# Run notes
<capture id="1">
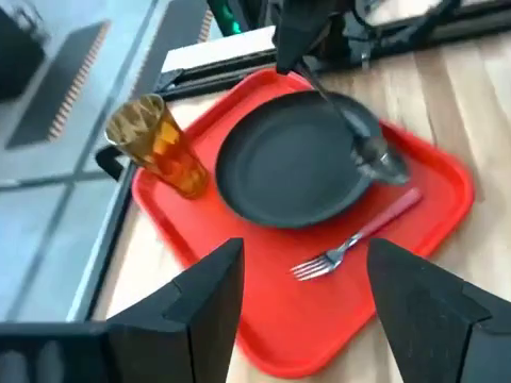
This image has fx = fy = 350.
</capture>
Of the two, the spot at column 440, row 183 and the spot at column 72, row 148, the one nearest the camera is the spot at column 440, row 183.
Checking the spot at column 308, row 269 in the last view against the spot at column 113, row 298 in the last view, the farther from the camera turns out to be the spot at column 113, row 298 in the last view.
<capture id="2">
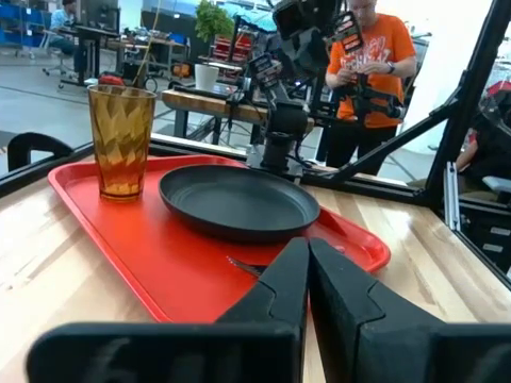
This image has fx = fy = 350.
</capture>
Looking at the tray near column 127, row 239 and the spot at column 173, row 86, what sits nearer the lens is the tray near column 127, row 239.
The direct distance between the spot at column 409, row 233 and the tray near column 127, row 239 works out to 0.47 m.
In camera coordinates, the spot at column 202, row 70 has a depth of 2.03 m.
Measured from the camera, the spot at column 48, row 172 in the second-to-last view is 2.41 m away.
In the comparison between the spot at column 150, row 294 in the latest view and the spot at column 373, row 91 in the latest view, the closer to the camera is the spot at column 150, row 294 in the latest view.
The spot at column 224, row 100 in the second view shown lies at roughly 1.92 m from the camera.
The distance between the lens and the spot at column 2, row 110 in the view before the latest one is 3.20 m.
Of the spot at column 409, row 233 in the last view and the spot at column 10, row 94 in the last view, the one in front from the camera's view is the spot at column 409, row 233 in the last view.
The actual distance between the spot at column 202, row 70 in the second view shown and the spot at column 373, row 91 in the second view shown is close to 0.98 m.
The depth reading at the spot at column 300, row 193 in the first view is 0.49 m.
